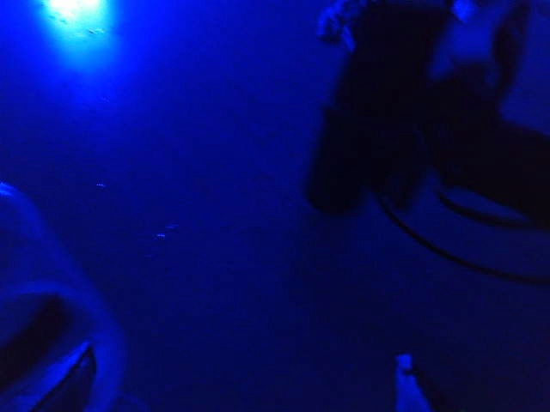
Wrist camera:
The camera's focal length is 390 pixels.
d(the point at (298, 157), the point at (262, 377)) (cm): 27
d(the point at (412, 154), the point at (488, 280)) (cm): 19
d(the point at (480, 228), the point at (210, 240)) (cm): 30
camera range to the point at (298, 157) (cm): 49
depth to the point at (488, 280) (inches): 15
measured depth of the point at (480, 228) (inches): 17
